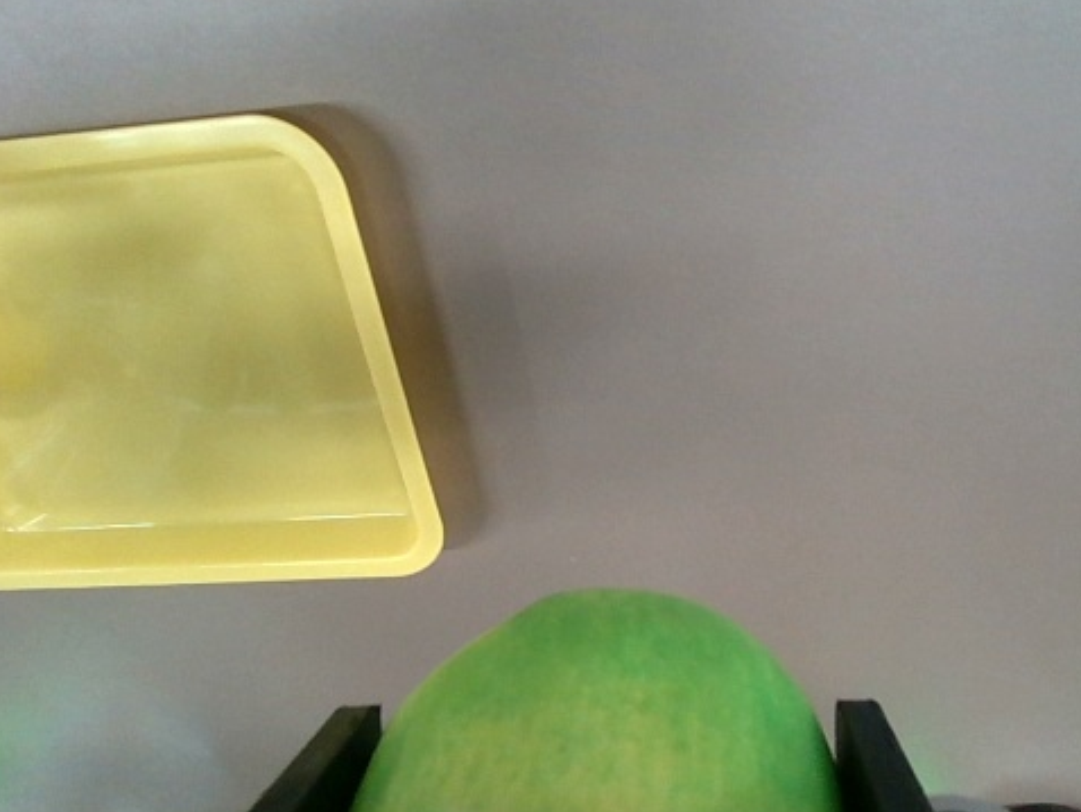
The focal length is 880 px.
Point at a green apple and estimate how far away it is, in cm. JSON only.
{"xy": [607, 776], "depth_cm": 10.3}
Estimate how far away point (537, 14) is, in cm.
37.9
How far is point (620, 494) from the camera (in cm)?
50.6
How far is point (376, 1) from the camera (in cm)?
37.9
